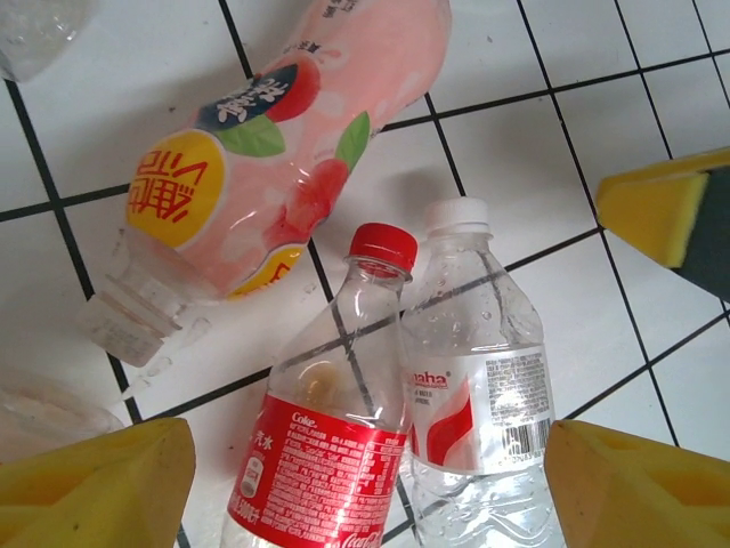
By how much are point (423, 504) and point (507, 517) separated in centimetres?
4.1

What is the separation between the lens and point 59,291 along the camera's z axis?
0.605ft

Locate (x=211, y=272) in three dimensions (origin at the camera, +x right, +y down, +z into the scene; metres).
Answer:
(-0.052, -0.001, 0.155)

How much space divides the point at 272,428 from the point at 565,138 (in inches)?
10.51

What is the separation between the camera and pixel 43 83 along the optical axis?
0.628 feet

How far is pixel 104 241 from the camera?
0.633 ft

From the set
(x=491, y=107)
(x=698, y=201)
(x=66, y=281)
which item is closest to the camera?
(x=698, y=201)

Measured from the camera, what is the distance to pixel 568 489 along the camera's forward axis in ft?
0.277

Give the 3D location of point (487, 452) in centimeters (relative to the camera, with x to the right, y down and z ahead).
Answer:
(5.1, 7.2, 18.4)

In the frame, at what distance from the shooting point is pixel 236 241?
0.509ft

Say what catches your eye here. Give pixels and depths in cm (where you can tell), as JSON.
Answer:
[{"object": "red-capped cola bottle", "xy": [332, 434], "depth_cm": 15.8}, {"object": "white-capped water bottle", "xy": [473, 389]}, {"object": "pink peach-drink bottle", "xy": [286, 150], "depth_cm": 16.0}]

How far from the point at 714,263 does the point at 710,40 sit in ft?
1.170

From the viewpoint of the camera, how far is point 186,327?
0.661 feet

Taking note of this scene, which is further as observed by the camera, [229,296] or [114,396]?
[114,396]

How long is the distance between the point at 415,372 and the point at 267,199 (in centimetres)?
10.2

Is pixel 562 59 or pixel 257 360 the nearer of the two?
pixel 257 360

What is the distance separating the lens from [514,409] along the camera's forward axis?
18.7 cm

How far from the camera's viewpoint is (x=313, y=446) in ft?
0.515
